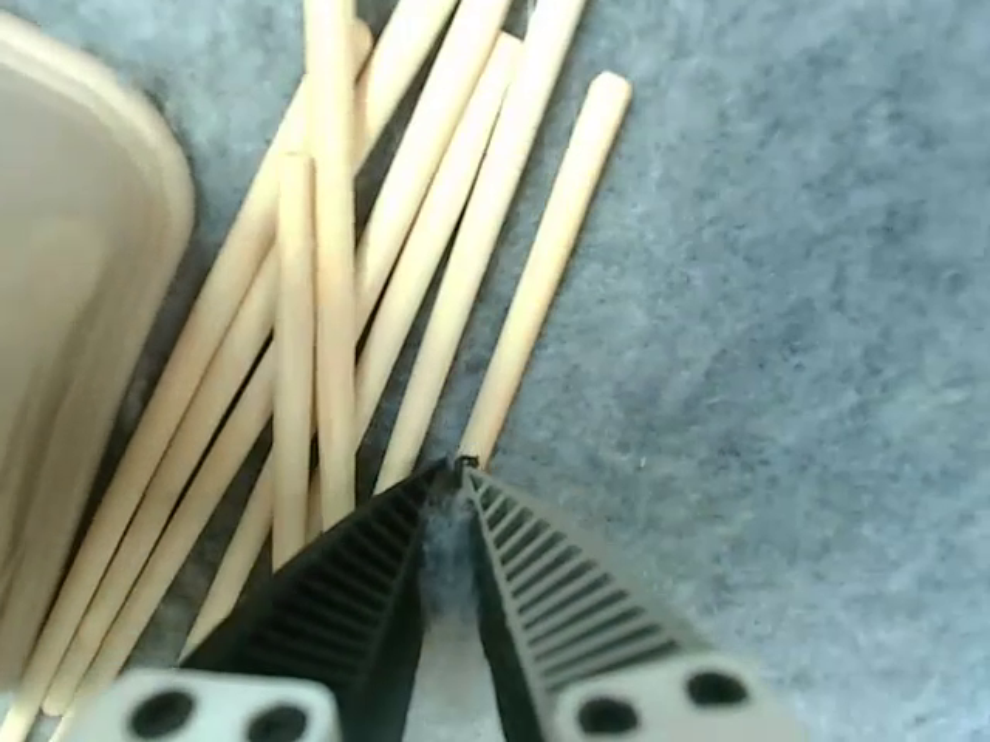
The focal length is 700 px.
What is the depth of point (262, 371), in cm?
11.9
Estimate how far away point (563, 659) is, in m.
0.084
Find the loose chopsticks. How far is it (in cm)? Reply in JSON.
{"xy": [534, 296], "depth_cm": 11.3}
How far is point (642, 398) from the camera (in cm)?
12.5
